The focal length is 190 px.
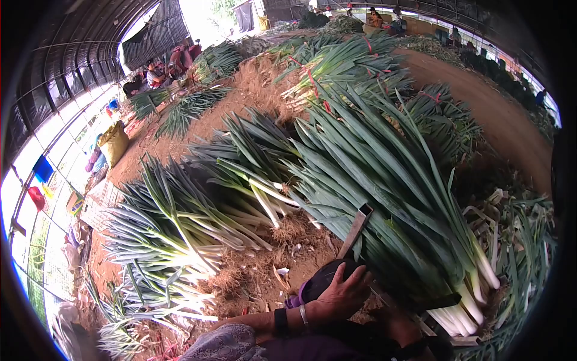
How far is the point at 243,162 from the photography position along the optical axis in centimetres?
98.1

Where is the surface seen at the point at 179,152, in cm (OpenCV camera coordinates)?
(-103.6, -23.6, 161.0)

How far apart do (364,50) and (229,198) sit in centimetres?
135.3

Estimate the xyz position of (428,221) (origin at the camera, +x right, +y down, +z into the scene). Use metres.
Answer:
(0.274, 0.088, 0.267)

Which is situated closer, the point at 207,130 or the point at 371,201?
the point at 371,201

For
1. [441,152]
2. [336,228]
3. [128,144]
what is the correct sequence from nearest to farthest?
1. [336,228]
2. [441,152]
3. [128,144]

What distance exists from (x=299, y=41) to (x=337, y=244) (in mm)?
2196

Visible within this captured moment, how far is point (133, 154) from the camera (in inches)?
78.98

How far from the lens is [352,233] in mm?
448

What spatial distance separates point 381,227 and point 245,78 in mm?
2407

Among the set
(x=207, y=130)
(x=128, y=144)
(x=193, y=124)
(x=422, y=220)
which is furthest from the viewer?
(x=128, y=144)

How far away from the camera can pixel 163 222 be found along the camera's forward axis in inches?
28.26

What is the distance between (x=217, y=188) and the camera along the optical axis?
3.300 ft

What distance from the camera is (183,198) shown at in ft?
2.572

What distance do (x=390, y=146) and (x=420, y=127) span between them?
71.3cm

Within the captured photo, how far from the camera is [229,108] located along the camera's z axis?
192.7 centimetres

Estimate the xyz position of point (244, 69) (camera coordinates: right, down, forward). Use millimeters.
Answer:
(-553, -1454, 2177)

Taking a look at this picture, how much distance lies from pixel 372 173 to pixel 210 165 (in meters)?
0.876

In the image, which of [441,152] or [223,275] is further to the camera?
[441,152]

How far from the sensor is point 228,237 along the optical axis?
0.714 metres

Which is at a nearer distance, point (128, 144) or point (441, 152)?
point (441, 152)

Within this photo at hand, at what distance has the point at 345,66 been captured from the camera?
106.8 centimetres

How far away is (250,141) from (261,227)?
481 millimetres
